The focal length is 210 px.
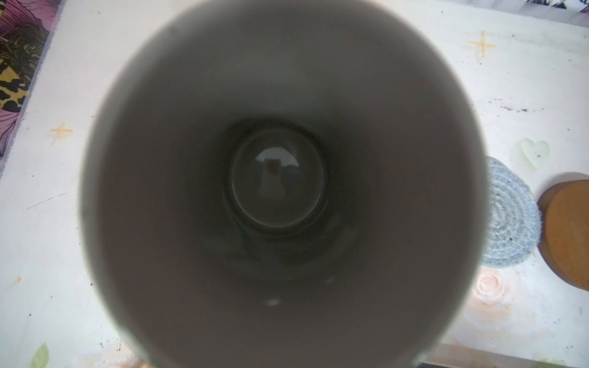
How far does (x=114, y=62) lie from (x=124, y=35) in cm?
3.5

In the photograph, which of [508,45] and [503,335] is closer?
[503,335]

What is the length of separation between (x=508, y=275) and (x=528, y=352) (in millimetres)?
68

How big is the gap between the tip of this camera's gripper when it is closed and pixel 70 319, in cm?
25.4

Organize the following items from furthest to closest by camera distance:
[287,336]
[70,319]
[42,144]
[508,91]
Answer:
[508,91]
[42,144]
[70,319]
[287,336]

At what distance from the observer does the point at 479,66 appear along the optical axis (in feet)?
0.841

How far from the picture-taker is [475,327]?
0.692 ft

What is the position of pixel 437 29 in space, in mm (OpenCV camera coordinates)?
(192, -175, 263)

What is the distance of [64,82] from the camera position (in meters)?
0.242

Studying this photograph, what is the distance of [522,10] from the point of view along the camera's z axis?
0.915ft

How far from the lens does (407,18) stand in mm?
265

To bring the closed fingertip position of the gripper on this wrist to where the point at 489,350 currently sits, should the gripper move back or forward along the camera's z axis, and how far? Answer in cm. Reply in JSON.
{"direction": "forward", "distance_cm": 11.4}

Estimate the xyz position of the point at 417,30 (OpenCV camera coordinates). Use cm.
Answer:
(16.6, -17.4, 26.2)

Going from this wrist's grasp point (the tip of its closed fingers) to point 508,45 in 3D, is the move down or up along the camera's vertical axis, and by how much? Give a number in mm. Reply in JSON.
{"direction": "up", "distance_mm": 206}

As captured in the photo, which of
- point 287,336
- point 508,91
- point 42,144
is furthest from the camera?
point 508,91

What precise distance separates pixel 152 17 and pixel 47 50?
13.0cm

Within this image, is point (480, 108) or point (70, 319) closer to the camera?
point (70, 319)

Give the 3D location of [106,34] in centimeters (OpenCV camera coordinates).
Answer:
(-22.0, -16.3, 25.3)

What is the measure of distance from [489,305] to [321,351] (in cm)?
26.6

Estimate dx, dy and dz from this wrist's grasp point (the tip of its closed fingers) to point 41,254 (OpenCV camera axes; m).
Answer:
(-0.253, 0.024, 0.119)

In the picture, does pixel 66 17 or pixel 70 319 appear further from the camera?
pixel 66 17

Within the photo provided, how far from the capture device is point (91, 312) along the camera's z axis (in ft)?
0.676

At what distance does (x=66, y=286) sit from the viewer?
20.9 centimetres

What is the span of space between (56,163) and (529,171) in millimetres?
531

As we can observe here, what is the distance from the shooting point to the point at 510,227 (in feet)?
0.724

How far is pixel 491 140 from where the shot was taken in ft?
0.793

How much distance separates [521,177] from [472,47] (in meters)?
0.159
